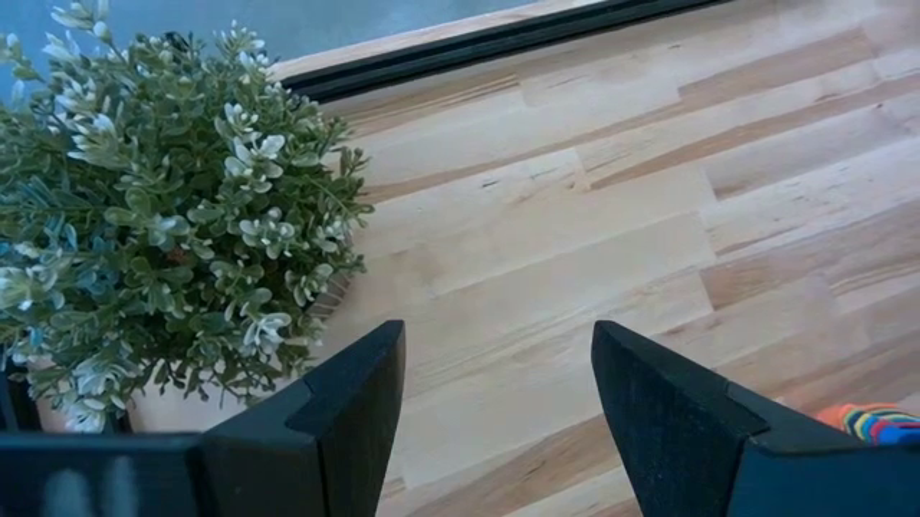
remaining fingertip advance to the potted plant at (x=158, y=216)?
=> 5.5 cm
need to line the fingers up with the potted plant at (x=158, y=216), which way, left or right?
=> left
